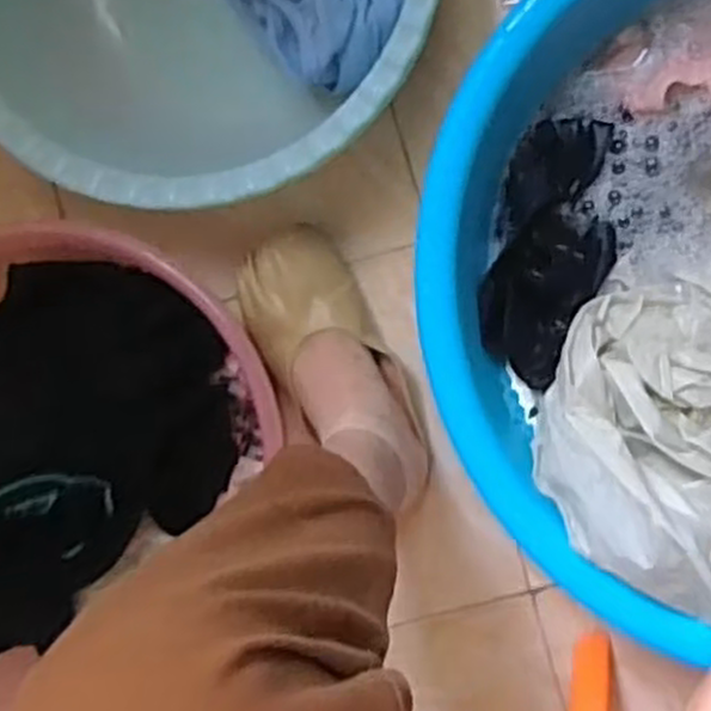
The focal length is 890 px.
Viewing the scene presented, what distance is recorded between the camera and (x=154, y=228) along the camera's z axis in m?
0.793

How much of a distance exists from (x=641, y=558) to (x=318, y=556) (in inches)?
8.20

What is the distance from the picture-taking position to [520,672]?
759 millimetres

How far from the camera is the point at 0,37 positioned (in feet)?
2.309

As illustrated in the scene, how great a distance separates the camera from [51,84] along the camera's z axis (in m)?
0.709

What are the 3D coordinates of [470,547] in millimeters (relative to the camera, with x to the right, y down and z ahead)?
(100, 153, 758)

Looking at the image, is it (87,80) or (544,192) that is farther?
(87,80)

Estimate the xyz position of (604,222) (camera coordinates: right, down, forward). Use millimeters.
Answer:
(175, -93, 600)

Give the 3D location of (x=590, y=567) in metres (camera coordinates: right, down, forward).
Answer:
(0.149, 0.129, 0.562)

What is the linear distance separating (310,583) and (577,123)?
36.1cm

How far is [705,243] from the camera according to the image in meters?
0.579

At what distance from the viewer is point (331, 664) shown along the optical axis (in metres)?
0.372

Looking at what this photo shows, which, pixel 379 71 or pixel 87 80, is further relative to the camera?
pixel 87 80

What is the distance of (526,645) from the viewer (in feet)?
2.489

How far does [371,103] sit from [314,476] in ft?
0.833

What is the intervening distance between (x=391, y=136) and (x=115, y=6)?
0.812 feet

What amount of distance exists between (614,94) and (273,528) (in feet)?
1.200

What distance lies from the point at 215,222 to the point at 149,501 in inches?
9.52

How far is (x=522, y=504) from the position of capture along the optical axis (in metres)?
0.575

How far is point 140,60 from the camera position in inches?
29.38
